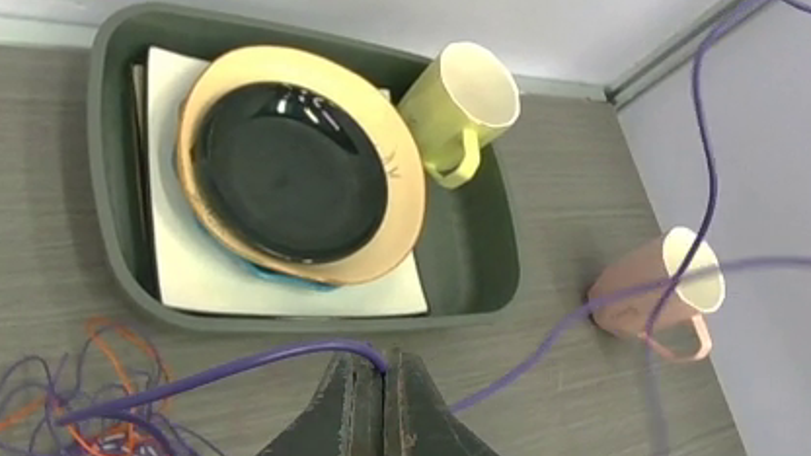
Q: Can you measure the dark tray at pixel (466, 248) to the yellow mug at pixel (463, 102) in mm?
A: about 134 mm
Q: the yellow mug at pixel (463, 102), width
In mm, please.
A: about 81 mm
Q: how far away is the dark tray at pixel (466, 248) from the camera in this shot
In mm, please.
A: about 698 mm
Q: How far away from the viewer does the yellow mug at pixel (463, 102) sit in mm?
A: about 639 mm
